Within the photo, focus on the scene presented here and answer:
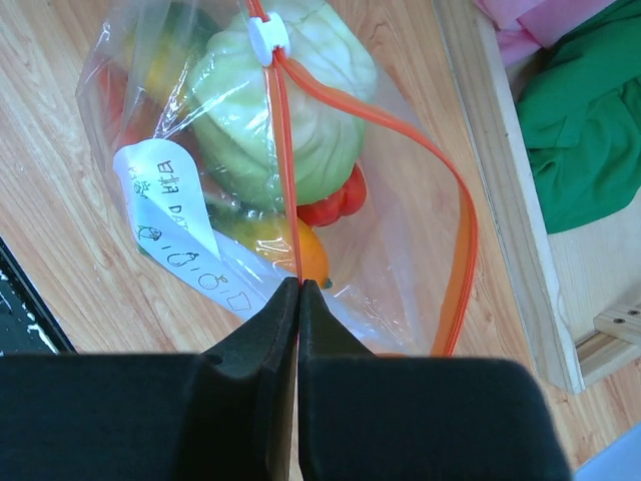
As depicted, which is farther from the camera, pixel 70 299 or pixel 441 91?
pixel 441 91

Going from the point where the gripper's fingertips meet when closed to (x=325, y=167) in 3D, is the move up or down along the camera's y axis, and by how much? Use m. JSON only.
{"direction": "up", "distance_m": 0.051}

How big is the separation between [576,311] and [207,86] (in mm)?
498

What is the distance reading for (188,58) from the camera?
0.487 ft

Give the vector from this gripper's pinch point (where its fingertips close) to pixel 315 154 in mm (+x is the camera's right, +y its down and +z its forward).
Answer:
(6, -55, 17)

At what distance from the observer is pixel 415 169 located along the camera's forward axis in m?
0.39

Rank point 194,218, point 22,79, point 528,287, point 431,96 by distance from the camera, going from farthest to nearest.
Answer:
point 528,287, point 431,96, point 22,79, point 194,218

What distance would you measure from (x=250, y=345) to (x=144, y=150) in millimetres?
87

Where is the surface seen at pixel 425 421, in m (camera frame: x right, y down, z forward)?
(0.008, 0.014, 0.030)

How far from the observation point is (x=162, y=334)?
340 millimetres

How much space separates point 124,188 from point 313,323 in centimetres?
9.2

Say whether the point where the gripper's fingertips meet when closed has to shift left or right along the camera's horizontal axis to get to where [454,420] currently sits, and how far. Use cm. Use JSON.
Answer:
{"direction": "right", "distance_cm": 1.7}

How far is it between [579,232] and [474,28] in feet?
0.89

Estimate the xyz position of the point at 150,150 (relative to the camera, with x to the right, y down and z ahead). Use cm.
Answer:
(-5.8, -3.0, 13.5)

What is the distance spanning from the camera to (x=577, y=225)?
0.44 metres

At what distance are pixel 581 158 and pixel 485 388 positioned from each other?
0.46 meters

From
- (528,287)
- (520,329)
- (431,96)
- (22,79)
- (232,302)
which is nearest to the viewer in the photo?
(232,302)

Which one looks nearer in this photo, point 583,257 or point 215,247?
point 215,247

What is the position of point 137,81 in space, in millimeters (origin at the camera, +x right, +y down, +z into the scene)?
(-70, -61, 150)

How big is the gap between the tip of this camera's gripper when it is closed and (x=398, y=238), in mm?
263

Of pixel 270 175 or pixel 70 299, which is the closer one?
pixel 270 175

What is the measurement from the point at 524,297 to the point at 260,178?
14.98 inches

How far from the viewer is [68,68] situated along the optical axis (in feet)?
0.98

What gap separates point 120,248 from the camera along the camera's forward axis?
32.3 centimetres

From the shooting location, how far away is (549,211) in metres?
0.40

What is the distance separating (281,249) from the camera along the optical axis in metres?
0.16

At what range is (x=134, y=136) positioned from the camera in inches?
5.66
